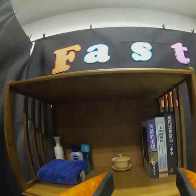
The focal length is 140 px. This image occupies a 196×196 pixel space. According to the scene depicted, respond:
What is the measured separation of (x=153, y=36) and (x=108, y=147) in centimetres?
138.6

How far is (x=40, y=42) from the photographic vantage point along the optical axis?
1.490 meters

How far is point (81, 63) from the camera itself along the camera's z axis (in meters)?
1.303

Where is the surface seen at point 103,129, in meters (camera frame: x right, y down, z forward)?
(0.023, 0.181, 0.687)

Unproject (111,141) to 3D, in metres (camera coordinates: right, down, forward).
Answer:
(0.059, 0.252, 0.662)

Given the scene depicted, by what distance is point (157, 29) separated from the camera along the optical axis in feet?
4.473

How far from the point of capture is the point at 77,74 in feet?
1.294

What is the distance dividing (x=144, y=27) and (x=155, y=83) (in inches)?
53.16

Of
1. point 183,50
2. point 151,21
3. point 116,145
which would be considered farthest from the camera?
point 151,21

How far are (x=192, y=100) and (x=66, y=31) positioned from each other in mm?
1721

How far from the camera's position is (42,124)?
59.4 centimetres

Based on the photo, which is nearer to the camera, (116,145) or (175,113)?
(175,113)

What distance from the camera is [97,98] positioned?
2.174 feet

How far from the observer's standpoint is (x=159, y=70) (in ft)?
1.176

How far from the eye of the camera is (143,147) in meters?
0.555

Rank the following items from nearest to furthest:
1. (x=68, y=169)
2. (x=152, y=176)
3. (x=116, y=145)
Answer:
(x=152, y=176)
(x=68, y=169)
(x=116, y=145)

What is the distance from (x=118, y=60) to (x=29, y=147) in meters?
1.103

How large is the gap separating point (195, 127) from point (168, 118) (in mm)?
154

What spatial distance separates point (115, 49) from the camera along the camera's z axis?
1.313 metres

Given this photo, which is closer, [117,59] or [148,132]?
[148,132]

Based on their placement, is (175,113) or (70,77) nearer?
(70,77)

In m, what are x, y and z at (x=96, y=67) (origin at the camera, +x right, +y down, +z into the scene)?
(-0.023, -0.324, 1.265)

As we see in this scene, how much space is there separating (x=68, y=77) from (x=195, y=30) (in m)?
1.990
